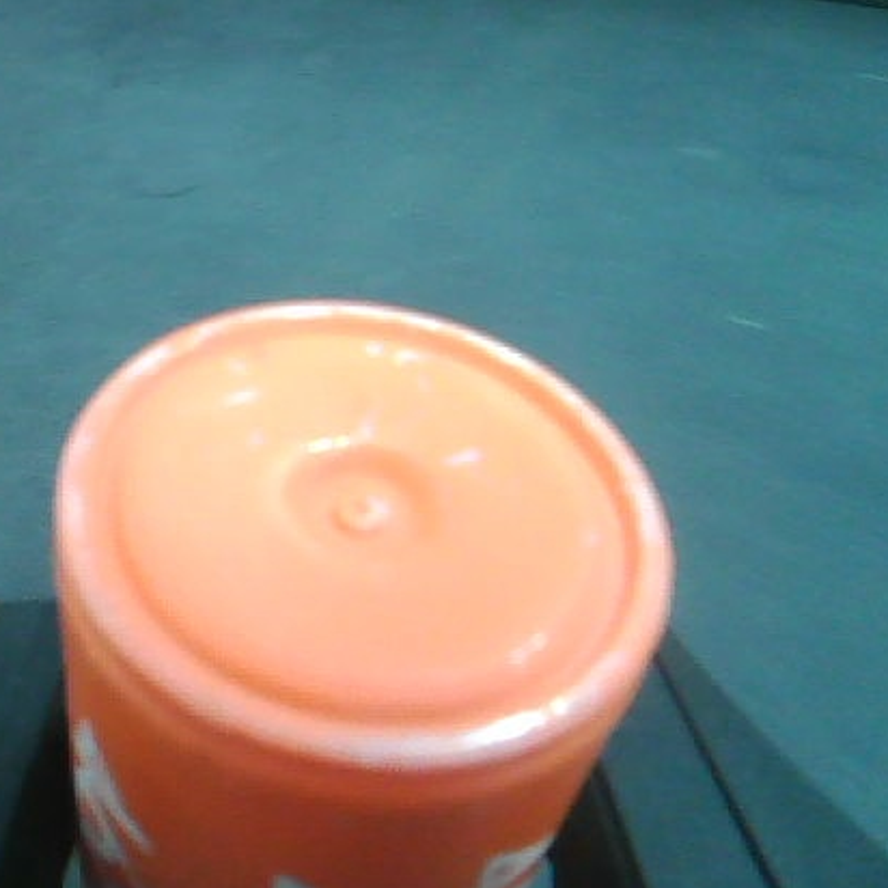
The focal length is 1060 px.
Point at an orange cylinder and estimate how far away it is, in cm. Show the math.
Location: (365, 565)
Edges: (61, 614), (667, 614)
Apparent size = 667 − 61 = 606 px
Actual size ≈ 4.5 cm
Depth = focal length × actual size ÷ apparent size = 1060 × 4.5 ÷ 606 = 7.9 cm
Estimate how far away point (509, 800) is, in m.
0.074
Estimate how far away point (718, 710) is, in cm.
9.3
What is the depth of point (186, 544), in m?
0.080
